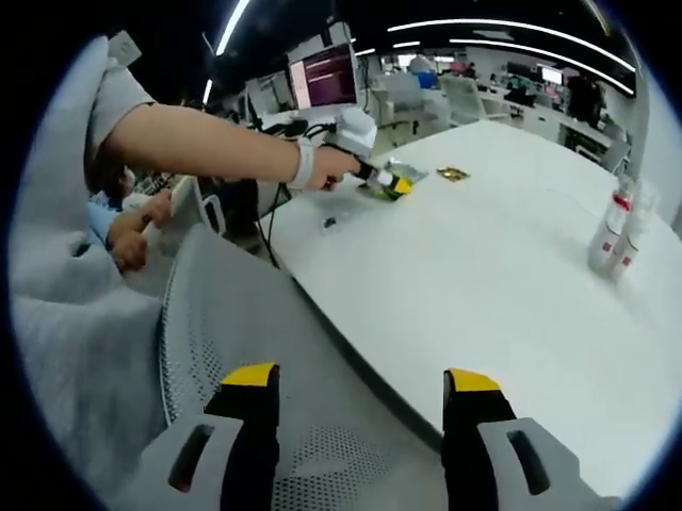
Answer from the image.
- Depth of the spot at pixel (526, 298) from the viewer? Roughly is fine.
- 23 cm
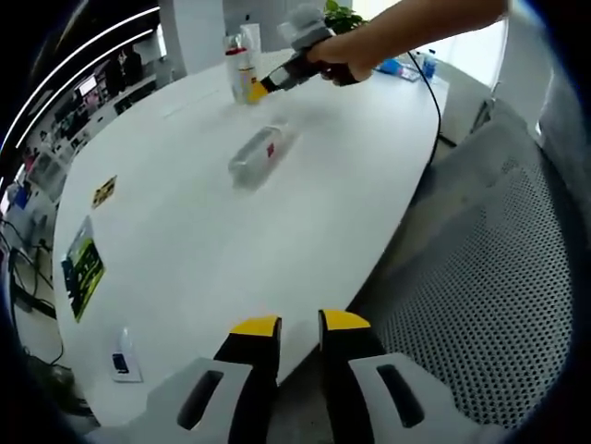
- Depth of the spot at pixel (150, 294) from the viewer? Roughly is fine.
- 14 cm
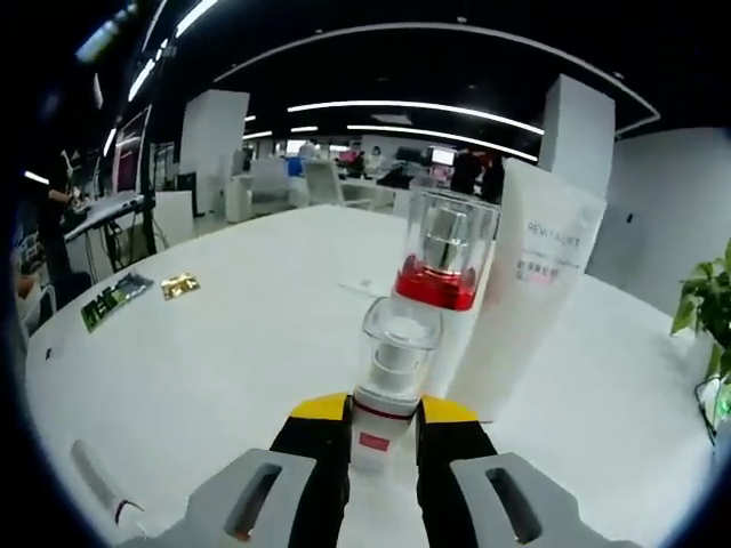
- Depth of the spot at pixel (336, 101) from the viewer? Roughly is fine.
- 383 cm
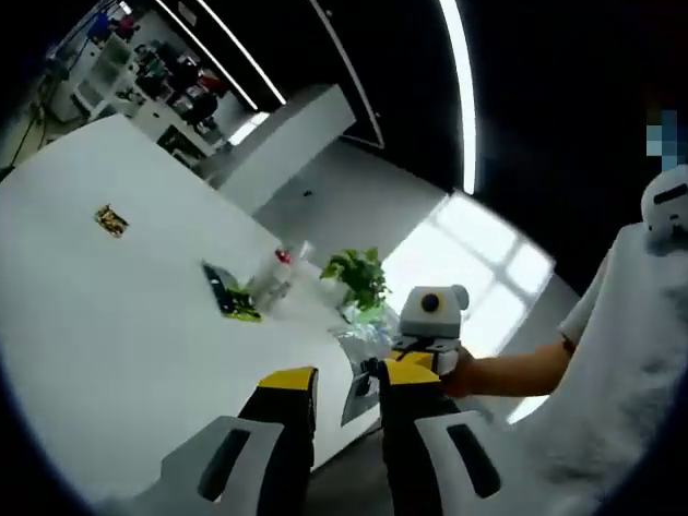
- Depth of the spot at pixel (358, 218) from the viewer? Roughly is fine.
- 315 cm
